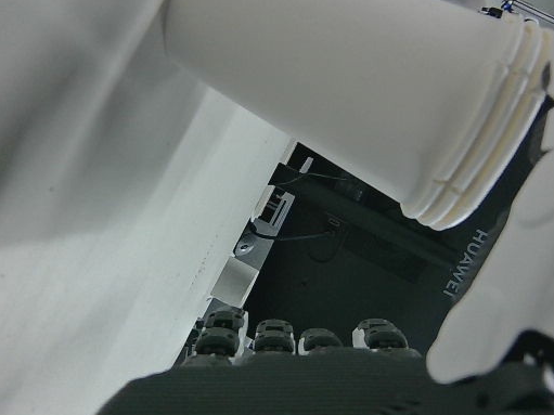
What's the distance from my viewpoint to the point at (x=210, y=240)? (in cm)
approx. 42.4 centimeters

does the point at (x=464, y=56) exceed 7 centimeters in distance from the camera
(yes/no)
yes

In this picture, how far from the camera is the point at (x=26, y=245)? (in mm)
approx. 160 millimeters

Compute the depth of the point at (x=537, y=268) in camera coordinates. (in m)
approx. 0.080 meters

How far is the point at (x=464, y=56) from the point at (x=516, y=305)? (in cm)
approx. 8.7 centimeters

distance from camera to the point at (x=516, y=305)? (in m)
approx. 0.080 meters

